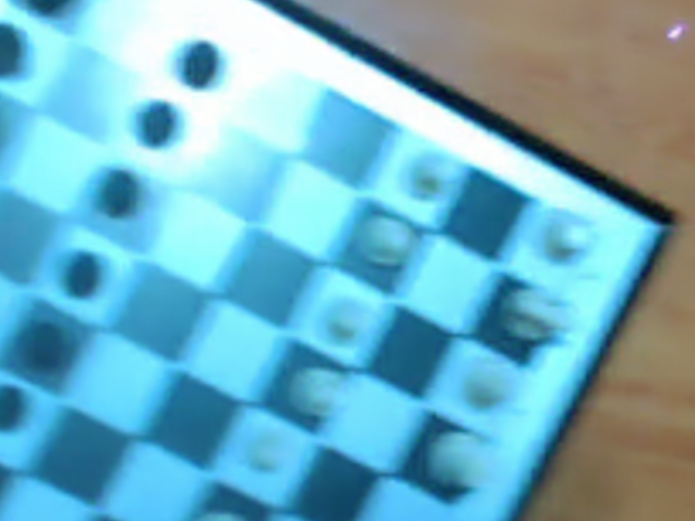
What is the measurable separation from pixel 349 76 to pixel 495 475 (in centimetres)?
12.2

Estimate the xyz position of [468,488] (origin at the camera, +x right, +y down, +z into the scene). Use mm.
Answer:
(35, 66, 439)

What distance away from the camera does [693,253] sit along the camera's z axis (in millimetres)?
466

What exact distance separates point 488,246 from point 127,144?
0.11 m

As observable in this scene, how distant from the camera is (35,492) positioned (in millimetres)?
426

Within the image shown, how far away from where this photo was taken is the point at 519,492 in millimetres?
443

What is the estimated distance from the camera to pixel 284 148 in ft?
1.43

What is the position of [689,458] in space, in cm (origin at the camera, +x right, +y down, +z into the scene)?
(10.4, 6.0, 46.4)

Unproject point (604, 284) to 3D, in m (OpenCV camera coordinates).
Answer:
(0.075, 0.007, 0.447)

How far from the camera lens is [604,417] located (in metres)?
0.46

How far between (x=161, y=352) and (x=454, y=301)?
0.08 meters

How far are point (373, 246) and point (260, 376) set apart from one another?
0.159ft

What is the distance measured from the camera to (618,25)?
465 millimetres

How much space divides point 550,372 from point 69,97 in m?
0.16

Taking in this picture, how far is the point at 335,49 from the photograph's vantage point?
0.44 m

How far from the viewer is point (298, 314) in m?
0.44

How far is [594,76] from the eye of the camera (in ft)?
1.52

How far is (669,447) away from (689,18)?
0.429 ft
